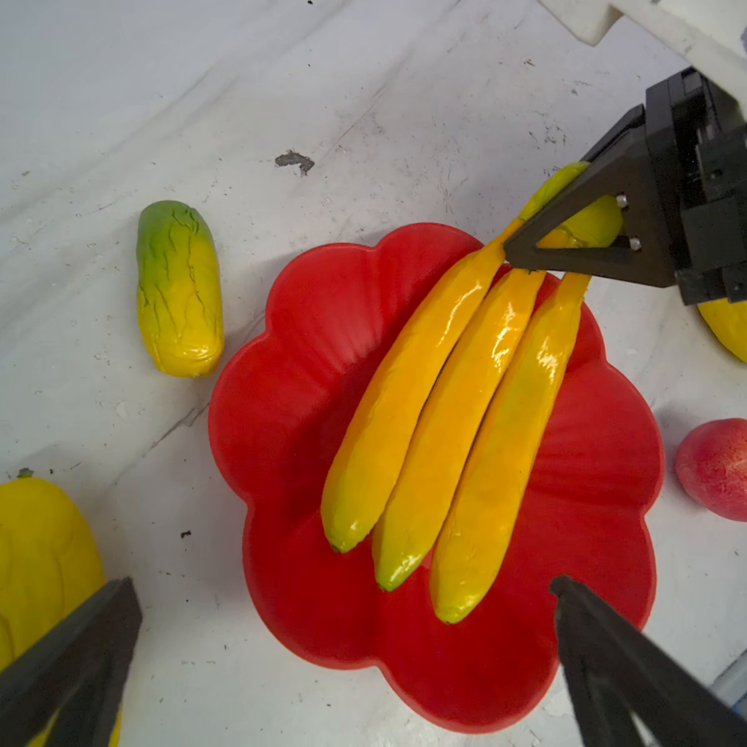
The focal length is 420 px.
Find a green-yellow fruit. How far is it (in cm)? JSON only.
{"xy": [179, 291], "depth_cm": 23.8}
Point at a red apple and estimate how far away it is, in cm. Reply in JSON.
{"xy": [737, 469], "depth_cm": 25.3}
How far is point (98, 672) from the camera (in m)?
0.081
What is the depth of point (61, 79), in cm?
33.8
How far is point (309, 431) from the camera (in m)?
0.258
